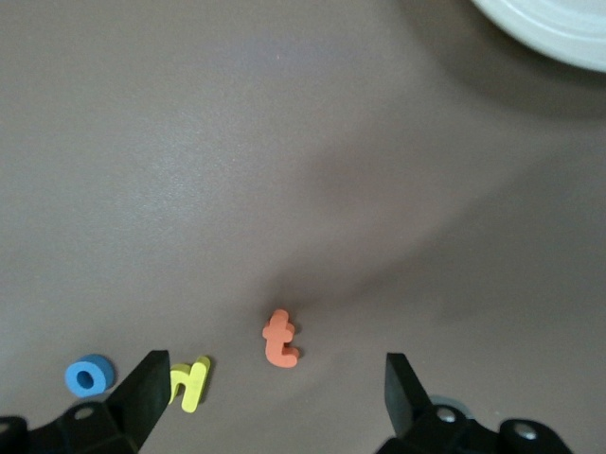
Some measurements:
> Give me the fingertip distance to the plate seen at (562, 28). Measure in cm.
18.6 cm
